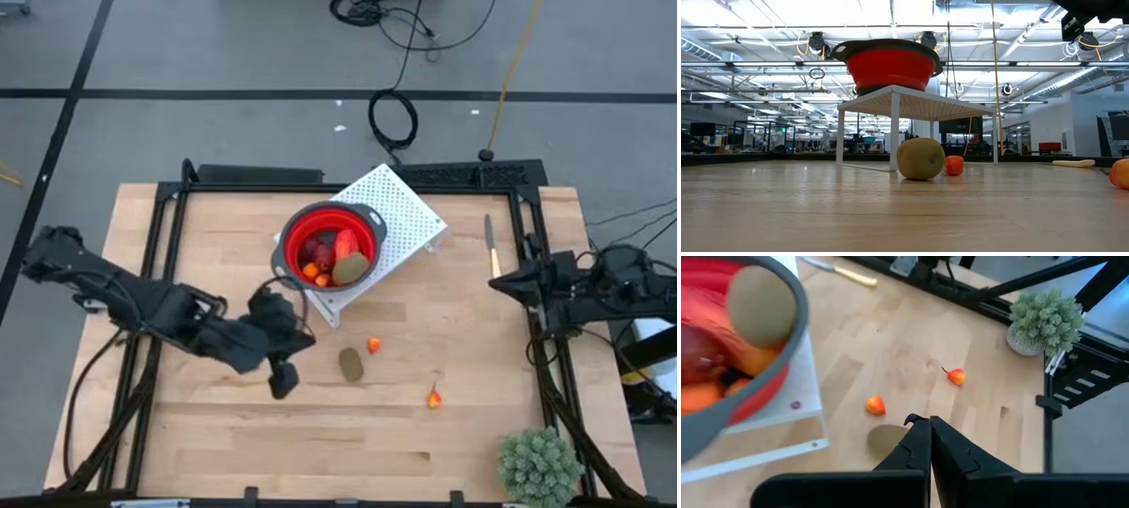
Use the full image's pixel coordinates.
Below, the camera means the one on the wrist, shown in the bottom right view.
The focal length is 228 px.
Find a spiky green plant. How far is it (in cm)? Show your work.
Position in the image: (1045, 319)
Opposite edges: (1042, 292), (1053, 356)
Size in pixels = √((1053 - 1042)² + (356 - 292)²) = 65 px
Real size ≈ 13.2 cm
Depth = focal length × real size / size in pixels = 228 × 13.2 / 65 = 46.3 cm
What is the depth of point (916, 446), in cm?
7.3
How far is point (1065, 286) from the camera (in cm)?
49.0
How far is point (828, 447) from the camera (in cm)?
34.5
